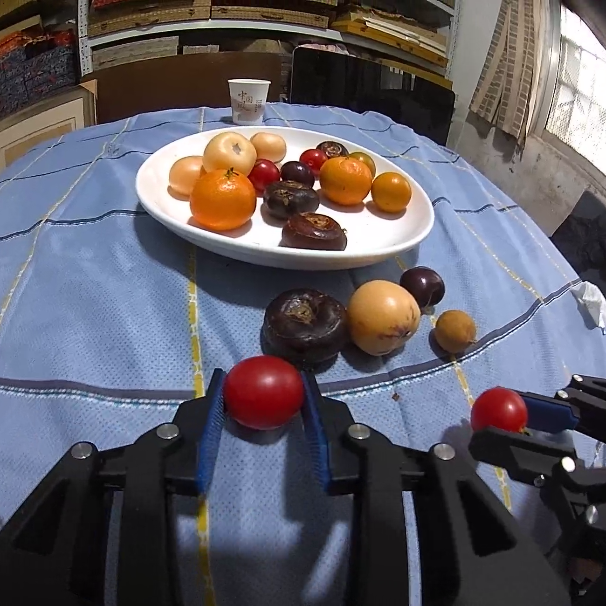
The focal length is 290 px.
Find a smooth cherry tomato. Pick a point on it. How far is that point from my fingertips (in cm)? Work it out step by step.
Where the fingertips would meet: at (261, 382), depth ≈ 13.1 cm
Smooth cherry tomato: at (264, 392), depth ≈ 10.2 cm
Forward = object depth - fingertip depth = 10.2 - 13.1 = -2.9 cm
Right of the fingertips ≈ 0.1 cm
Down from the fingertips ≈ -0.4 cm
Distance = √(forward² + right² + down²) = √((-2.9)² + 0.1² + (-0.4)²) = 2.9 cm
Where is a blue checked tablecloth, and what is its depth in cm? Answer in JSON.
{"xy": [80, 299], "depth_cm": 16.2}
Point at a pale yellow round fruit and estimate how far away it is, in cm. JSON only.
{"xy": [384, 317], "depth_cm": 12.8}
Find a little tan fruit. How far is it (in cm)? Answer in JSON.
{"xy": [455, 331], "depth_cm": 14.2}
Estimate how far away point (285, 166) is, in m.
0.23
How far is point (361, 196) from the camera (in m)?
0.22
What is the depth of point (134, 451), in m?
0.07
